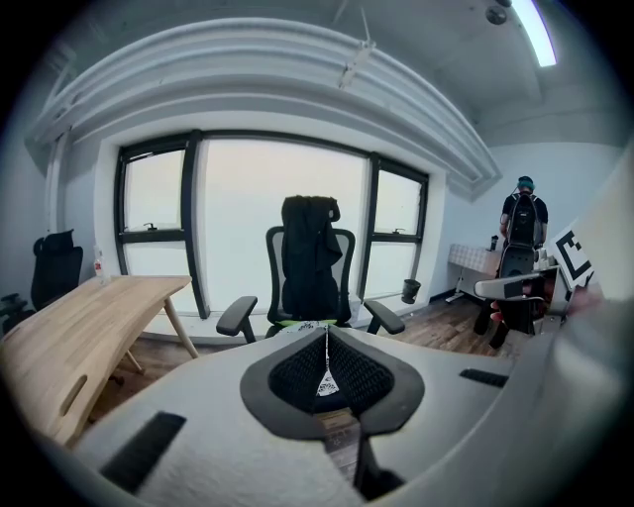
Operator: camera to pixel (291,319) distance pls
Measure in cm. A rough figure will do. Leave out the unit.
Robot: 80
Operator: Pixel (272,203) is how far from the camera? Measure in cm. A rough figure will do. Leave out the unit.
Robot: 121
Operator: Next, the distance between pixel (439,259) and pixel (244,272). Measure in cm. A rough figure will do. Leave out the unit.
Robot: 225
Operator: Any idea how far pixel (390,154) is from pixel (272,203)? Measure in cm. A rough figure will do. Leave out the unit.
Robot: 127
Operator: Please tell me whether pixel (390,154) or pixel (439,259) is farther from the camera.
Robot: pixel (439,259)
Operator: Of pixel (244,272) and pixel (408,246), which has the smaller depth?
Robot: pixel (244,272)
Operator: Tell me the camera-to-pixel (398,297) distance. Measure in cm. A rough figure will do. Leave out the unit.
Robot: 186
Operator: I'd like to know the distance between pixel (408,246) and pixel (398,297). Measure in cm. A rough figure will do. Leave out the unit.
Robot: 71
